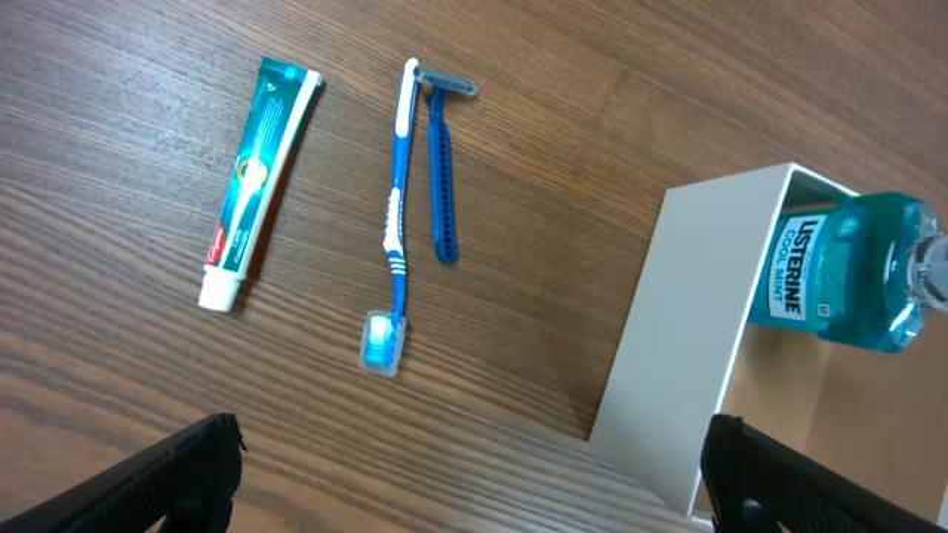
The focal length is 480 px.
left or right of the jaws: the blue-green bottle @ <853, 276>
Right, judging by the image.

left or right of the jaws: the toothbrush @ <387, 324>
Left, judging by the image.

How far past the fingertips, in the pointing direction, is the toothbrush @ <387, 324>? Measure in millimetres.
About 167 millimetres along the axis.

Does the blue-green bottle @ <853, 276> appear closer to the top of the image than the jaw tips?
Yes.

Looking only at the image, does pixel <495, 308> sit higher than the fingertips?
Yes.

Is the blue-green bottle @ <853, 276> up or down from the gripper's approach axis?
Go down.

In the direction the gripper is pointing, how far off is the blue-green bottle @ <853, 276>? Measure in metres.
Looks like 0.128 metres.

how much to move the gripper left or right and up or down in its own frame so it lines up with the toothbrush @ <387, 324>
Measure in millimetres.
Shift 51 millimetres to the left and 81 millimetres down.

